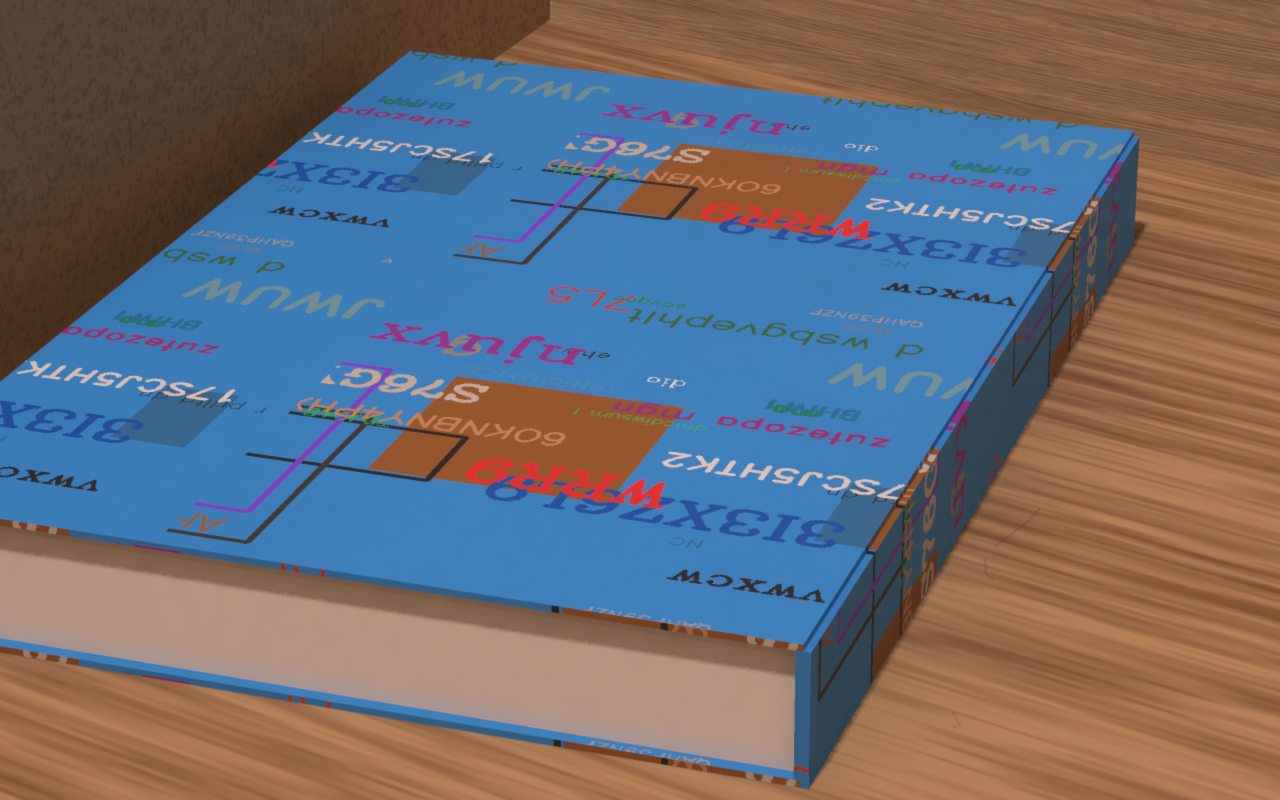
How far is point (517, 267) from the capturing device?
56.3 cm

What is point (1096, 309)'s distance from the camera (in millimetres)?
599

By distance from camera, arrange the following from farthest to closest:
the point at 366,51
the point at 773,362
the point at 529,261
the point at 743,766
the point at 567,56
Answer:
1. the point at 567,56
2. the point at 366,51
3. the point at 529,261
4. the point at 773,362
5. the point at 743,766

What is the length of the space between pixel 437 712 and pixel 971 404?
0.311ft

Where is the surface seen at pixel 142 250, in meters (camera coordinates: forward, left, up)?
(0.598, 0.081, 0.024)

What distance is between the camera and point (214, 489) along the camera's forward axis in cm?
49.1

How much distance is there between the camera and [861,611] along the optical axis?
473mm

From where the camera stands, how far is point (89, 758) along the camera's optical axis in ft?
1.529

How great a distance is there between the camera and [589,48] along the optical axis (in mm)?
721

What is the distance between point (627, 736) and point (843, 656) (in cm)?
2.9

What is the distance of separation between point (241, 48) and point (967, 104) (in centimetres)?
193.7

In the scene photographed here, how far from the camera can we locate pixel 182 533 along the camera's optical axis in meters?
0.479

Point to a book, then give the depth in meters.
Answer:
(559, 408), 0.515 meters

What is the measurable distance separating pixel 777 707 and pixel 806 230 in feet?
0.447

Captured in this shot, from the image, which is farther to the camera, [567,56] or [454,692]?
[567,56]

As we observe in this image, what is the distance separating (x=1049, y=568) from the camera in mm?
514

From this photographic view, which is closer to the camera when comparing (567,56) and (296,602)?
(296,602)

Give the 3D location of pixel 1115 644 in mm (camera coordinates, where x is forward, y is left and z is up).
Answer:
(493, -64, -33)
